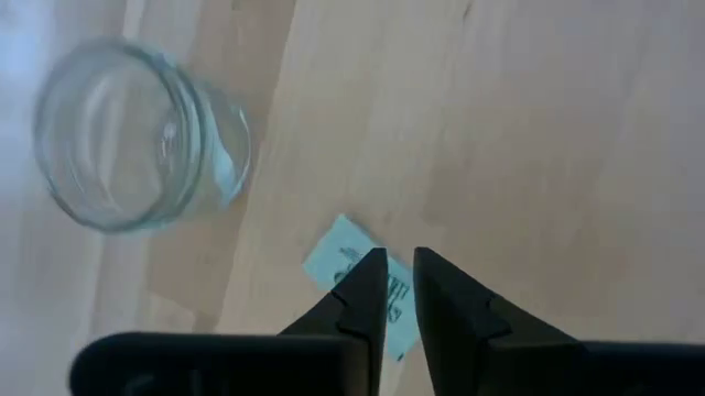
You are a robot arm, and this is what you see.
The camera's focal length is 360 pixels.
**Question:** How far does the camera sit from the point at (412, 129)?
**Answer:** 16.0 centimetres

**Question:** What's the distance to the point at (190, 317) from the camera position?
**Answer:** 19.2 centimetres

**Question:** Let me know whether the point at (45, 66) is farther from the camera than 52 centimetres. True or false?
**Answer:** false

**Question:** I'm trying to figure out if the point at (34, 375) or the point at (607, 234) is closer to the camera. Which?
**Answer:** the point at (607, 234)

**Question:** From this vantage point, how far off is the point at (187, 263)?
**Answer:** 19.1 centimetres

